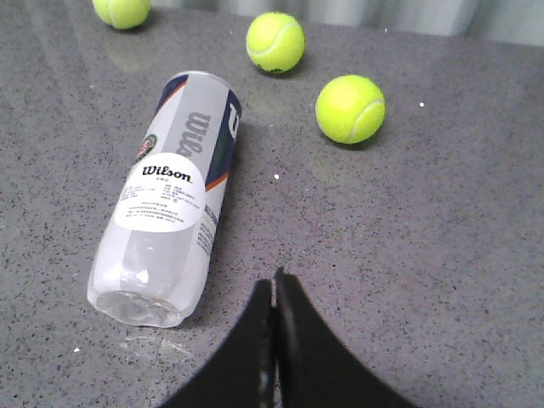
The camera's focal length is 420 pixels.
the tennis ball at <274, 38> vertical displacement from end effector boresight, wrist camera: 0.069 meters up.
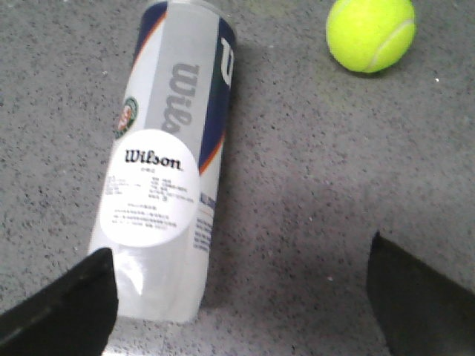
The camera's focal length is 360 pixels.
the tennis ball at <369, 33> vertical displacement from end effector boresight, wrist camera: 0.070 meters up.
